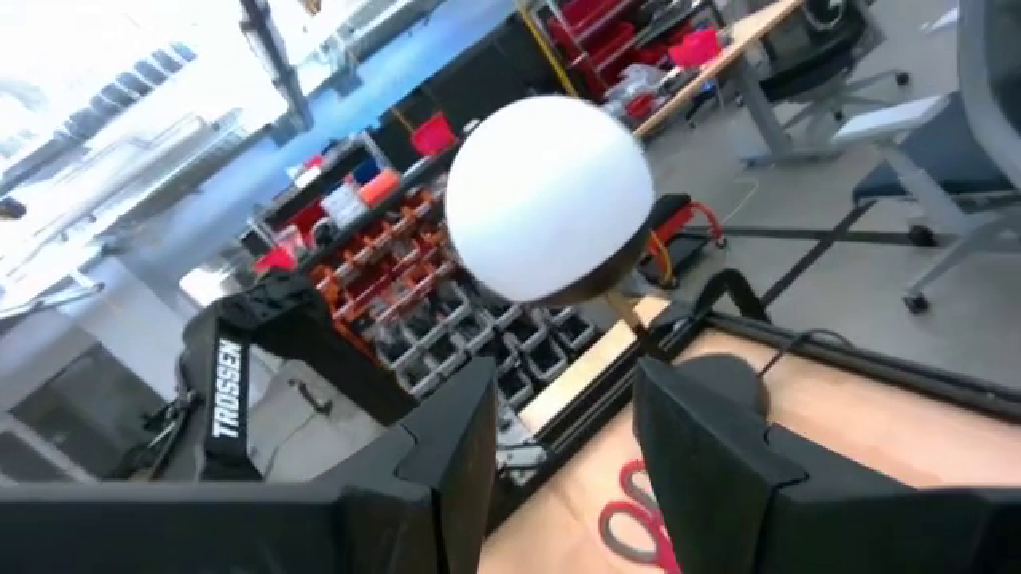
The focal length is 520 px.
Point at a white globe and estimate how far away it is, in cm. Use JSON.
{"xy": [551, 192], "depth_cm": 42.6}
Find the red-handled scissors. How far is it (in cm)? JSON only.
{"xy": [640, 509], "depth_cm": 53.7}
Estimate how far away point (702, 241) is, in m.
2.70
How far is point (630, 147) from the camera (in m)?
0.45
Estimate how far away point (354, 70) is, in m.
4.60
